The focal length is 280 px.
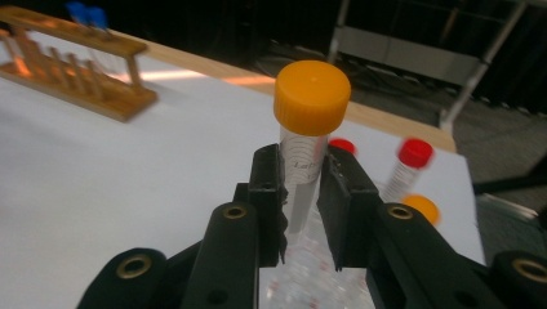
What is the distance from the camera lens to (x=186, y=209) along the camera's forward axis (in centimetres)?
27.9

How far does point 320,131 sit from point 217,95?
400 mm

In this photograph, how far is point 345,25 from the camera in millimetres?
1575

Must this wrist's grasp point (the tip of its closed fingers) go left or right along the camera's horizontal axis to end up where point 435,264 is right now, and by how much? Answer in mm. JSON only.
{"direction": "right", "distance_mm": 22}

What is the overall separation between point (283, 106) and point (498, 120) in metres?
2.21

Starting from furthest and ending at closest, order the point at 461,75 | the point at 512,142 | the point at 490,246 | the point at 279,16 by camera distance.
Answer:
1. the point at 279,16
2. the point at 512,142
3. the point at 461,75
4. the point at 490,246

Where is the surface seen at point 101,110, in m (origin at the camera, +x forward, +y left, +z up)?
(0.370, 0.228, 0.058)

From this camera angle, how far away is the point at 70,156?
0.32 metres

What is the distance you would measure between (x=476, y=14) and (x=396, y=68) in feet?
1.73

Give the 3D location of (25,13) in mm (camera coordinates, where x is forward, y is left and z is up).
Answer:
(391, 346, 197)

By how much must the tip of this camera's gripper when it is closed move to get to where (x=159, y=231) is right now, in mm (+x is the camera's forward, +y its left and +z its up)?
(146, 114, -65)

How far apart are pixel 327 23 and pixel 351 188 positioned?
2237mm

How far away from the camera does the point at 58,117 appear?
0.36 m

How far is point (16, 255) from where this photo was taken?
228 millimetres

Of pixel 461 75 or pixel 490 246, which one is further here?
pixel 461 75

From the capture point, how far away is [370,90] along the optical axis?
6.082ft

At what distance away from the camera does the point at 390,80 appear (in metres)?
2.00

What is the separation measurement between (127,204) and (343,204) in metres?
0.26

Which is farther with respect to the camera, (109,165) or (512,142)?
(512,142)

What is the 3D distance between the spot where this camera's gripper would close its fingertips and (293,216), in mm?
20

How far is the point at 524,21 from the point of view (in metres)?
1.57

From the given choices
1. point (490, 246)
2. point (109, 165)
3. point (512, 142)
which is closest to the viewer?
point (109, 165)

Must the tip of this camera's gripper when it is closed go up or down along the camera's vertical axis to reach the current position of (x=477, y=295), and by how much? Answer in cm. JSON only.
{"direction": "down", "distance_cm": 1.7}

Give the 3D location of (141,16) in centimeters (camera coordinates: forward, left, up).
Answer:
(146.9, 69.4, 73.0)

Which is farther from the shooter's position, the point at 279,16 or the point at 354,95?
the point at 279,16

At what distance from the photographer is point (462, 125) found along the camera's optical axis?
1661mm

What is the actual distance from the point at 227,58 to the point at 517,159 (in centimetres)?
168.9
